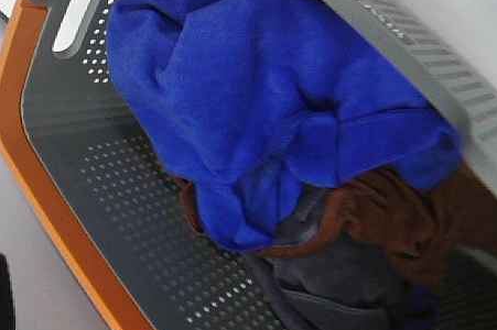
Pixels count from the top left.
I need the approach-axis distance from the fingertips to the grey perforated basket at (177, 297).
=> 26.2 cm.
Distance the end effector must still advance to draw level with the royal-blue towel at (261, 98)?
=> 30.5 cm.
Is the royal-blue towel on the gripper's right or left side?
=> Right.
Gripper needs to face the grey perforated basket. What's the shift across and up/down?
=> Left 3.5 cm, down 19.4 cm.
